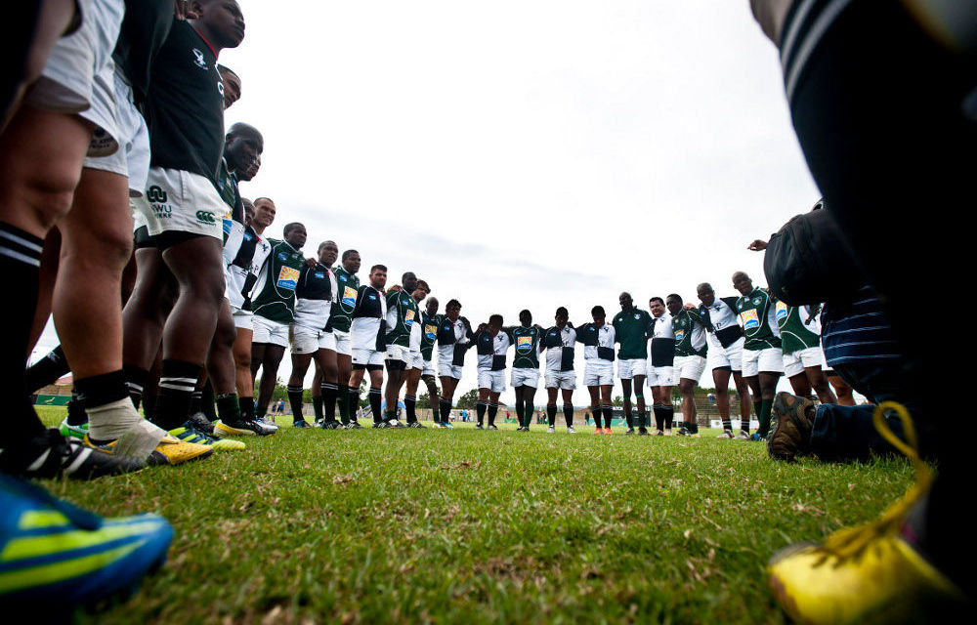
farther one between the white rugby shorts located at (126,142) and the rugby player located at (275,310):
The rugby player.
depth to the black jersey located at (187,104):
1.84 metres.
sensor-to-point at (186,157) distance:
1.84 metres.
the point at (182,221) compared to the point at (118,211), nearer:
The point at (118,211).
